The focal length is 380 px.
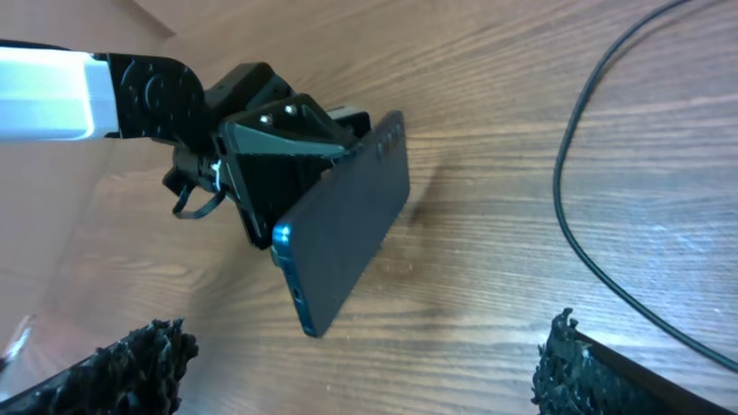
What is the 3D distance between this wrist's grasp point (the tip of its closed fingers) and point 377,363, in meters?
0.233

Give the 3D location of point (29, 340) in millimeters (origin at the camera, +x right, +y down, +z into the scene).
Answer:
(-632, 254, 697)

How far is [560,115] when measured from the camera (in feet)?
0.984

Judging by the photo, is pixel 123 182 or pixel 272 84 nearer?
pixel 272 84

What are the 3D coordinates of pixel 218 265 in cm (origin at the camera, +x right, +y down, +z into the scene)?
(-18.5, 7.5, 46.8)

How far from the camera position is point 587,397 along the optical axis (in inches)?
3.08

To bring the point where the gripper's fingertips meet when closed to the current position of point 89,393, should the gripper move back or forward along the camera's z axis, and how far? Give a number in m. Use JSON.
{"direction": "back", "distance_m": 0.031}

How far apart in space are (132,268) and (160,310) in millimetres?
132

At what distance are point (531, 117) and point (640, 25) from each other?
10.5 cm

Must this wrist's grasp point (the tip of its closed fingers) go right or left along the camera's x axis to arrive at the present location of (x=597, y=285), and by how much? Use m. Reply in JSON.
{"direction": "right", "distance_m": 0.153}

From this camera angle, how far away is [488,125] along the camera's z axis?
0.333 m

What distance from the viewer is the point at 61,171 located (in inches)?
30.48

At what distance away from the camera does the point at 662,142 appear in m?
0.254

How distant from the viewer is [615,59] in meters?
0.292

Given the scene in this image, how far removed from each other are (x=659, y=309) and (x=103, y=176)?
0.948 metres

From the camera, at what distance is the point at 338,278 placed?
8.49 inches

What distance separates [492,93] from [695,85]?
0.142 metres

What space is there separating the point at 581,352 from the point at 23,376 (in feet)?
2.976

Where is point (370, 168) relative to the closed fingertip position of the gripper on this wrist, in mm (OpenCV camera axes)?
(3, -58, 141)

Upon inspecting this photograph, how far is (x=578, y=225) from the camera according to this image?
0.866 ft

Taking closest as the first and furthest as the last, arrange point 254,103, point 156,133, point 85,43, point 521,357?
1. point 521,357
2. point 156,133
3. point 254,103
4. point 85,43

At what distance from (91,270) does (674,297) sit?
31.84 inches

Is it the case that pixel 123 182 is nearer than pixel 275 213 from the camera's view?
No

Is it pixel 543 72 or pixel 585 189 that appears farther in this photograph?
pixel 543 72

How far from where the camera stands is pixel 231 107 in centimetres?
32.2

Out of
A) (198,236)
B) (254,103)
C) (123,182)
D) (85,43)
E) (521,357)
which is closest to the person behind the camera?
(521,357)

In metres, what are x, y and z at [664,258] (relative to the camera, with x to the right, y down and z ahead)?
(0.186, 0.033, 0.231)
